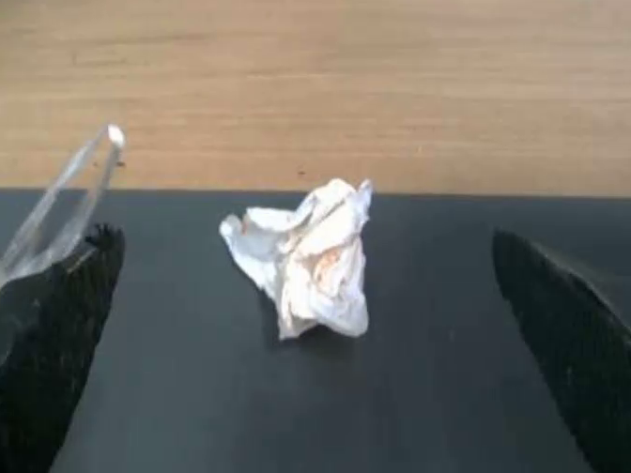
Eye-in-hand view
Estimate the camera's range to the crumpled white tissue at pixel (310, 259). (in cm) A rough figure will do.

The photo places the crumpled white tissue at pixel (310, 259) at a depth of 19 centimeters.

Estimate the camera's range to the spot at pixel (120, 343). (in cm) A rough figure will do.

The camera is separated from the spot at pixel (120, 343) by 18 centimeters.

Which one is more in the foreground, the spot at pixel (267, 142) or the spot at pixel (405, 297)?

In this photo, of the spot at pixel (267, 142) and the spot at pixel (405, 297), the one closer to the camera is the spot at pixel (405, 297).

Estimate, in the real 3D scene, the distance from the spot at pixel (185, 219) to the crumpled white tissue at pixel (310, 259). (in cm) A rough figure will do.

Between the spot at pixel (185, 219) and the crumpled white tissue at pixel (310, 259), the distance is 8 centimeters.

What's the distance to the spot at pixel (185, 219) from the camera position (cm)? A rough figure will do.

The camera is separated from the spot at pixel (185, 219) by 23 centimeters.

